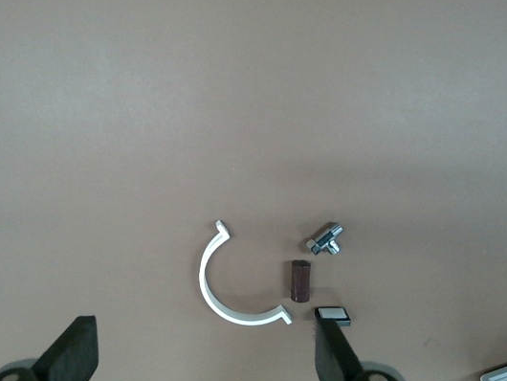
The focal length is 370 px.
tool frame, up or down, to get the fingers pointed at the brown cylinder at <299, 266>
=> down
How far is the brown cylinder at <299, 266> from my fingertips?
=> approx. 42.9 cm
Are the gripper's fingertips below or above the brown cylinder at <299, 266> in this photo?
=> below
